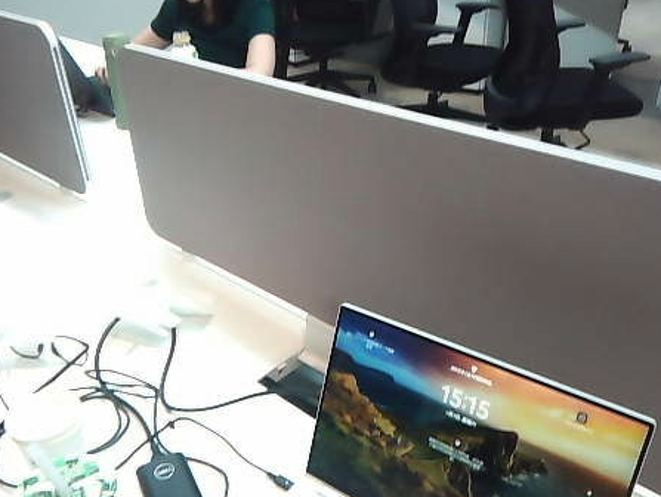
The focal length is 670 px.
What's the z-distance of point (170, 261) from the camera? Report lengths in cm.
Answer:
About 112.7cm.
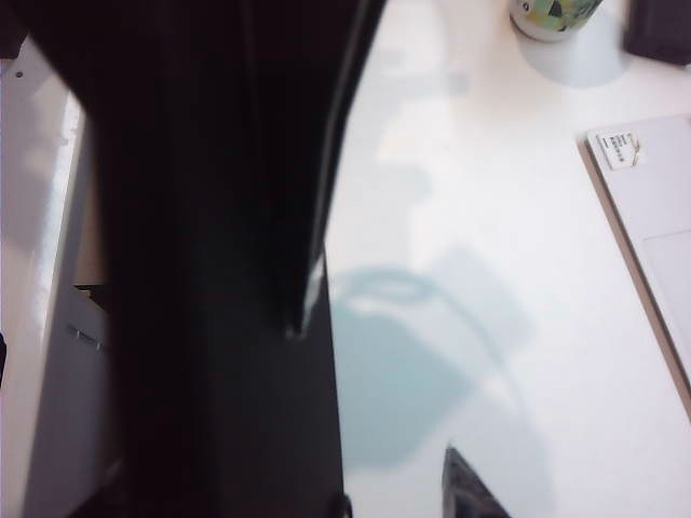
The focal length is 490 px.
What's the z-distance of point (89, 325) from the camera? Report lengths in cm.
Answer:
About 62.4cm.
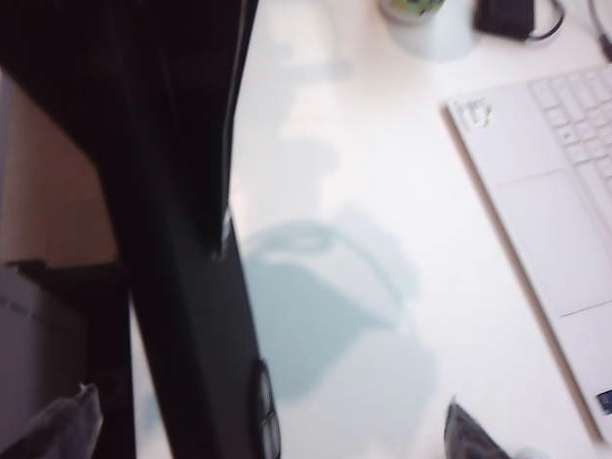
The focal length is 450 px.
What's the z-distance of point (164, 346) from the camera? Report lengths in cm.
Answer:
About 8.8cm.
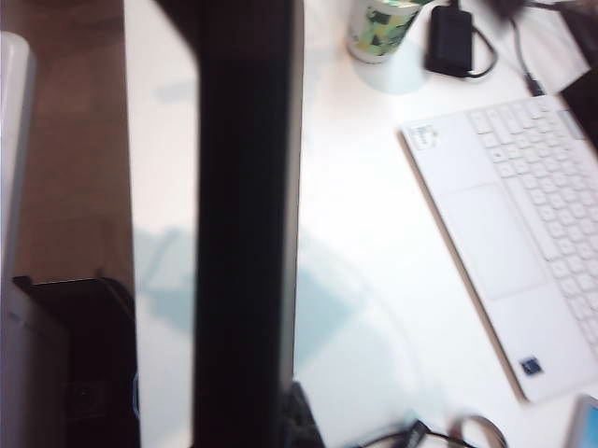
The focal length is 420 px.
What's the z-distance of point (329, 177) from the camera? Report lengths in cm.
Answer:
About 43.5cm.
